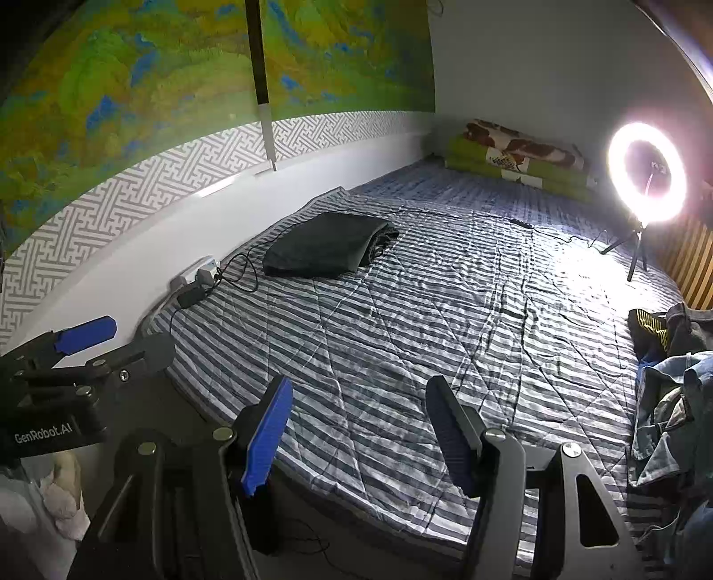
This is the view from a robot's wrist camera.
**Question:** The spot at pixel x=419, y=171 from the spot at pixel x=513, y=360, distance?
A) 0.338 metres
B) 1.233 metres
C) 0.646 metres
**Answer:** B)

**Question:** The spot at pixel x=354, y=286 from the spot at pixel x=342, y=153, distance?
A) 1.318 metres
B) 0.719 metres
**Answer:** B)

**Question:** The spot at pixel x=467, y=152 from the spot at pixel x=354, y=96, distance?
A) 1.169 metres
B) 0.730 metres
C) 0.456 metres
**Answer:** B)

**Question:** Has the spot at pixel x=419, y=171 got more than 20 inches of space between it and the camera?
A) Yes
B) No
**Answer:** A)

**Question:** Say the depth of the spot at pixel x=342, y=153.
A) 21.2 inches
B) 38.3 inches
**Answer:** B)

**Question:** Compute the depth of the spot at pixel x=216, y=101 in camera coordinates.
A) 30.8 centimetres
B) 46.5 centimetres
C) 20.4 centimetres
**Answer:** B)

